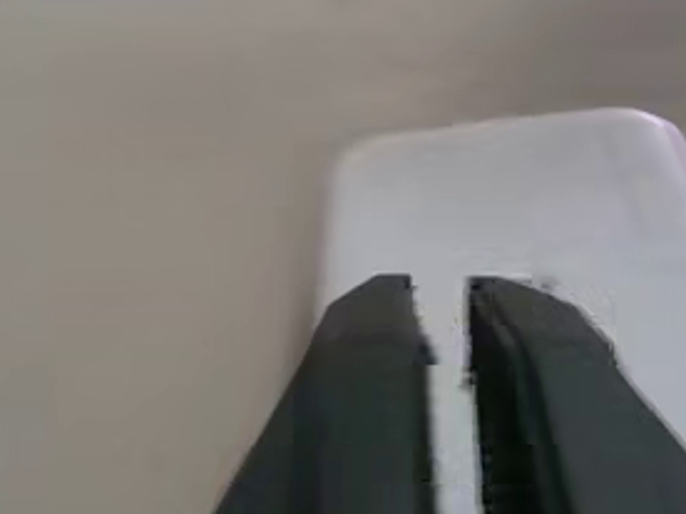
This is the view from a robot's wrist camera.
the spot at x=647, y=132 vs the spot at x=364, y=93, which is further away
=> the spot at x=364, y=93
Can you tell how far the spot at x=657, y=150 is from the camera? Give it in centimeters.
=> 26.1 centimeters
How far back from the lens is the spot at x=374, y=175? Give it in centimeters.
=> 27.8 centimeters
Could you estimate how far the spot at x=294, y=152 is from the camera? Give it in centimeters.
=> 29.9 centimeters
